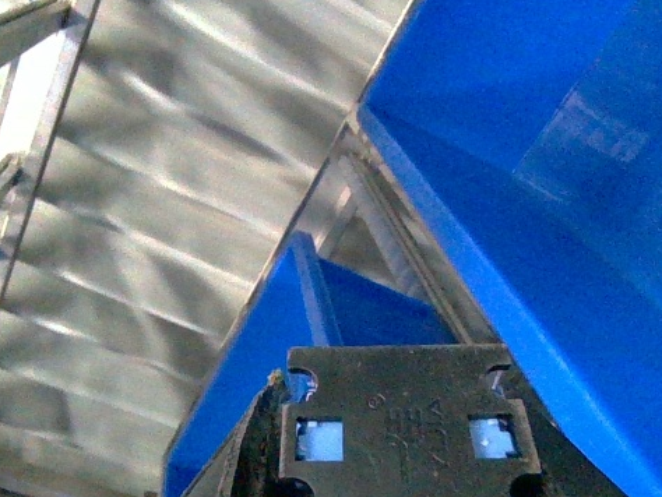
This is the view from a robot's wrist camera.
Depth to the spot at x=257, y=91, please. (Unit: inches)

About 36.8 inches.

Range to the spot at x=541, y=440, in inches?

About 3.0 inches.

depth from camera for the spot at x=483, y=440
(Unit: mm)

About 77 millimetres.

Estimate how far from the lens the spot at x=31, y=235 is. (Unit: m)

About 1.010 metres.

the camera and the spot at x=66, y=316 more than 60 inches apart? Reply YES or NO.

NO.

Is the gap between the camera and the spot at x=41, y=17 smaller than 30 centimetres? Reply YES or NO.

NO.

